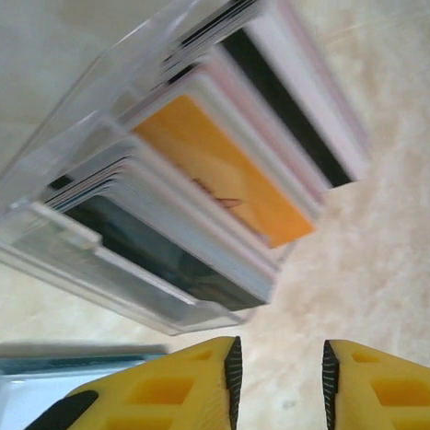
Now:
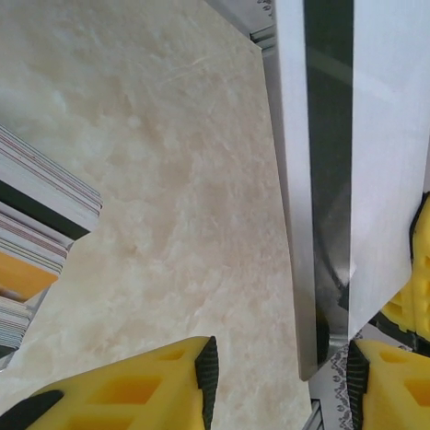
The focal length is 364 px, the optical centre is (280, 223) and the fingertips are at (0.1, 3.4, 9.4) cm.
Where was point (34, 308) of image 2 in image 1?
[280, 260]
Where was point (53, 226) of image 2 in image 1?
[322, 167]
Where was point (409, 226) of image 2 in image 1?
out of view
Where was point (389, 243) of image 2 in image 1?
out of view
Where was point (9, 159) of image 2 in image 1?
[316, 74]
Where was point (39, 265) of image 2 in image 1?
[301, 211]
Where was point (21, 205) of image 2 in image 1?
[305, 139]
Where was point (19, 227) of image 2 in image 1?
[298, 165]
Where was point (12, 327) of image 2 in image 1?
[263, 275]
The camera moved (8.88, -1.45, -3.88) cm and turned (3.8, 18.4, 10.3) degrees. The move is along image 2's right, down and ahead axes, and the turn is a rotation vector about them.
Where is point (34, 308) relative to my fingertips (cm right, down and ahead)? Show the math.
Match in image 1: (280, 260)
Lens distortion: small
Without the rotation = (280, 260) rotated by (-3.8, -18.4, -10.3) degrees = (169, 298)
Disparity in x = 169 - 34 = 135 px
Pixels from centre = 169 - 280 = -111 px
Depth = (focal length * move right - pixels from centre * move ahead) / disparity = (364 * 8.88 - (-111) * (-3.88)) / 135 = (3232.32 - 430.68) / 135 = 2801.64 / 135 = 20.8 cm
Right of the camera ≈ -14.3 cm
Down from the camera ≈ 5.0 cm
Offset = (right, down, depth) - fingertips = (-14.3, 5.0, 20.8) - (0.1, 3.4, 9.4) = (-14.4, 1.6, 11.4) cm
Between the fingers? no
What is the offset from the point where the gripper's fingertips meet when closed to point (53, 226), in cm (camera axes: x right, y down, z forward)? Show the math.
Match in image 1: (322, 167)
Lens distortion: small
Without the rotation = (322, 167) rotated by (-3.8, -18.4, -10.3) degrees = (196, 195)
Disparity in x = 196 - 53 = 143 px
Pixels from centre = 196 - 280 = -84 px
Depth = (focal length * move right - pixels from centre * move ahead) / disparity = (364 * 8.88 - (-84) * (-3.88)) / 143 = (3232.32 - 325.92) / 143 = 2906.4 / 143 = 20.3 cm
Right of the camera = (x - centre x) * depth / focal length = (53 - 280) * 20.3 / 364 = -12.7 cm
Down from the camera = (y - centre y) * depth / focal length = (226 - 223) * 20.3 / 364 = 0.2 cm
Offset = (right, down, depth) - fingertips = (-12.7, 0.2, 20.3) - (0.1, 3.4, 9.4) = (-12.8, -3.2, 10.9) cm
Between the fingers? no
